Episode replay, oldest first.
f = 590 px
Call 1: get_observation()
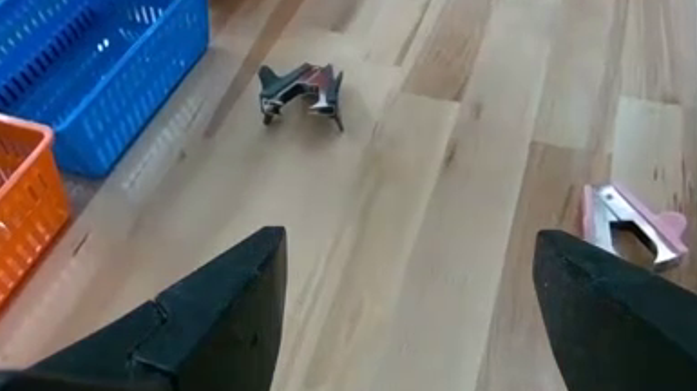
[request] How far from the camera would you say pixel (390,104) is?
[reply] approximately 35.5cm
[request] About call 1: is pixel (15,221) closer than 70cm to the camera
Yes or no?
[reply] yes
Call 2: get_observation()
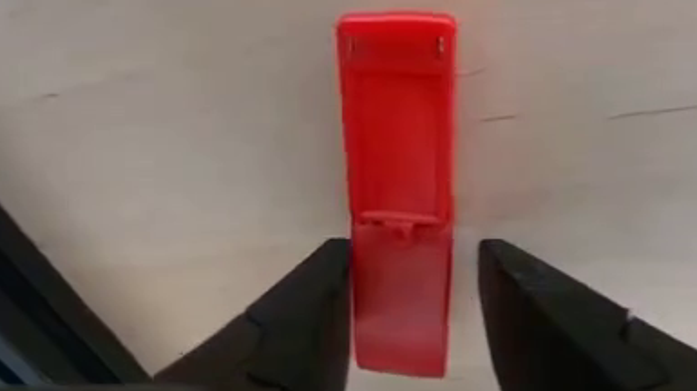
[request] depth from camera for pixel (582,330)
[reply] approximately 6.9cm
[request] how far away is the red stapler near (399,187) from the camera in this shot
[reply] approximately 9.6cm
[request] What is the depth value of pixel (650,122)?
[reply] approximately 10.6cm
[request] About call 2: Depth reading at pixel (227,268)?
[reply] approximately 15.6cm
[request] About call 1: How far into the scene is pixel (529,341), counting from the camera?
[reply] approximately 26.1cm
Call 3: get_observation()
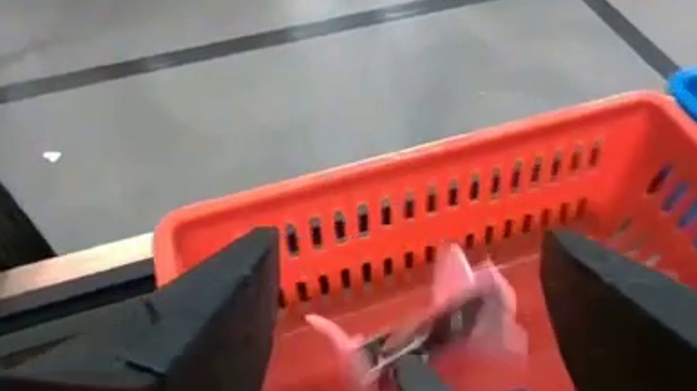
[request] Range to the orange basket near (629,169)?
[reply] approximately 18.4cm
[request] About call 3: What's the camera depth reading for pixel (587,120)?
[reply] approximately 17.0cm
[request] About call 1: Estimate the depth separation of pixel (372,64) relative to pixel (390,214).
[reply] approximately 7.1cm
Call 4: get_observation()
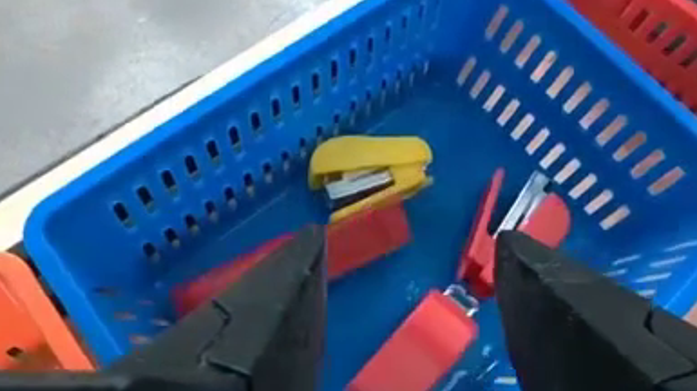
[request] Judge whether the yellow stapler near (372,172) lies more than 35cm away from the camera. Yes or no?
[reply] no
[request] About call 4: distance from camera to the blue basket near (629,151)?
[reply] approximately 17.0cm
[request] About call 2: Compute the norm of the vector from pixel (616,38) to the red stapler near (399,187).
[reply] approximately 4.4cm
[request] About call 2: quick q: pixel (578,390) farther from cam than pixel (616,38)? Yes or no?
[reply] no
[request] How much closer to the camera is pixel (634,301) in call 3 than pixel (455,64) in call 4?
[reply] 12.6cm
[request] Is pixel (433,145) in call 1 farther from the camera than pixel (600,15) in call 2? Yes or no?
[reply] yes
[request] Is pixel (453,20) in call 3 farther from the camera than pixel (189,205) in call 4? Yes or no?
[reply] yes
